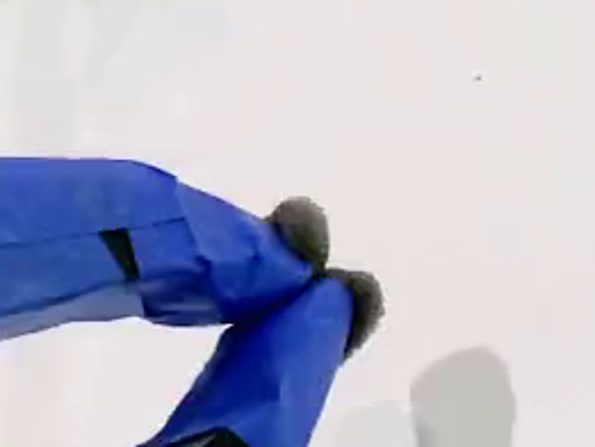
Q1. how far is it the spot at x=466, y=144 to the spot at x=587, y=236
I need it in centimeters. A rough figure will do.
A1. That's roughly 3 cm.

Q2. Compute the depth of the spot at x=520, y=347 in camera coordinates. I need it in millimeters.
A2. The depth is 146 mm.

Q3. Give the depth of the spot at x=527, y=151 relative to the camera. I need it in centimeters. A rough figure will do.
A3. Maybe 16 cm.

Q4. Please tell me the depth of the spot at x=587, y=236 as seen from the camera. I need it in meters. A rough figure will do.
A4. I'd estimate 0.14 m.

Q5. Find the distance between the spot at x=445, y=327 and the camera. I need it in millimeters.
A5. Approximately 160 mm.

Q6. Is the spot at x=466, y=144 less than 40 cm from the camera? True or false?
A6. true

